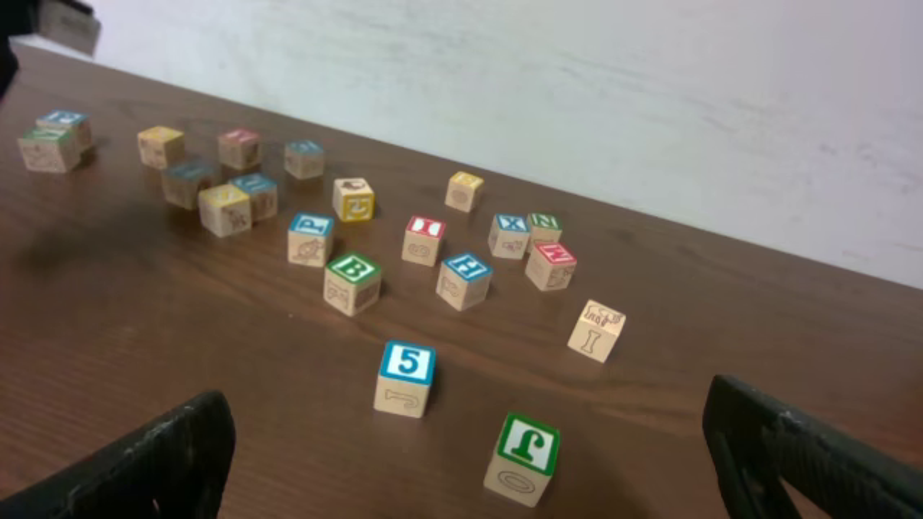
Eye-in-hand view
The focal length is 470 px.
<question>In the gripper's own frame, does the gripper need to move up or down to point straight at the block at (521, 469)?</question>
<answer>Go down.</answer>
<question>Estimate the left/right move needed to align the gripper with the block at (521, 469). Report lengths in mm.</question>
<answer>From here, 32mm to the right.</answer>
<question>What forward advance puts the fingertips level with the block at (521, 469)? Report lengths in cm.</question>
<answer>Looks like 9.8cm.</answer>
